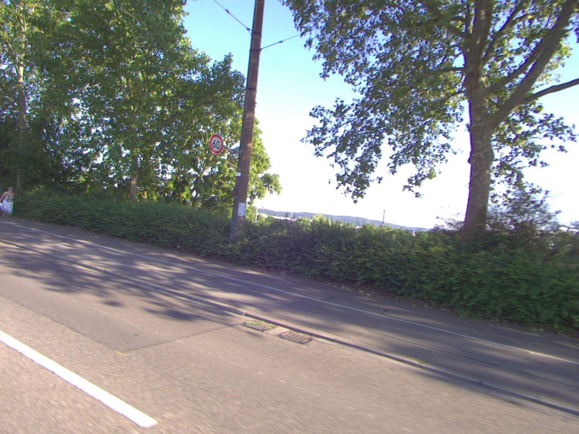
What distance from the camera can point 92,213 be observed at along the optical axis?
15386 mm

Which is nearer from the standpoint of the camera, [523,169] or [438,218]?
[438,218]

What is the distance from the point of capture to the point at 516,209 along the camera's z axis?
8537 millimetres

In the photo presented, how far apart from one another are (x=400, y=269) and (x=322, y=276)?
220 centimetres

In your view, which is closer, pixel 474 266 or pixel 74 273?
pixel 74 273

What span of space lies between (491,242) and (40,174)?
2181cm

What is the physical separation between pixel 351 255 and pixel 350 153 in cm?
355

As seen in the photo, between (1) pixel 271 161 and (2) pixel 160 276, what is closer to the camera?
(2) pixel 160 276

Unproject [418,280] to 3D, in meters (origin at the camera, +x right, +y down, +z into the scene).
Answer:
(3.12, 1.47, 8.65)

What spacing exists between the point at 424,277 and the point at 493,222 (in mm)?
2110

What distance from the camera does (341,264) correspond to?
971 centimetres

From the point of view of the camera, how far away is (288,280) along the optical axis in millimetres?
9726

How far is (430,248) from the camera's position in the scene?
8.83 meters

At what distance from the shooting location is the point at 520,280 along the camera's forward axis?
7.82m

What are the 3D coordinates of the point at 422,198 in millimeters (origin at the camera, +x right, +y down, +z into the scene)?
(4799, -633, 12967)

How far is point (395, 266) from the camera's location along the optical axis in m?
8.88

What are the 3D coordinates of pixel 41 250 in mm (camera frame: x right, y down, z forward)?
(-6848, 896, 9737)

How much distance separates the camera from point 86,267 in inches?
329

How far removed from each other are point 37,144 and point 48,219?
5.88m

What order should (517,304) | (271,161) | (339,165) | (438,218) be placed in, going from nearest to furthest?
1. (517,304)
2. (438,218)
3. (339,165)
4. (271,161)

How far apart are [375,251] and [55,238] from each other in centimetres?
1077

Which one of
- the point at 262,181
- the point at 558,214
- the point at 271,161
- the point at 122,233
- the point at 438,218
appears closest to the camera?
the point at 558,214

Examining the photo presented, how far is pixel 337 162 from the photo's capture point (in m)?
12.3
